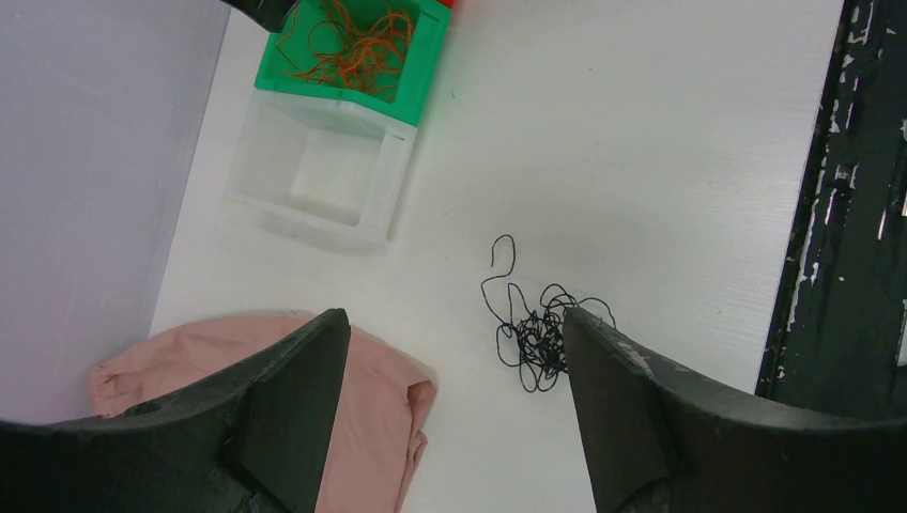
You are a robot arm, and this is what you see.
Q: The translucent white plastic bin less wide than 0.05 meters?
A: Nope
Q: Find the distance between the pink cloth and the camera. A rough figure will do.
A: Approx. 0.43 meters
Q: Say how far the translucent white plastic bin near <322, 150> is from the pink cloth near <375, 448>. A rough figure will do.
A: Approx. 0.33 meters
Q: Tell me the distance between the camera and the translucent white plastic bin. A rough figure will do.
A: Approx. 0.53 meters
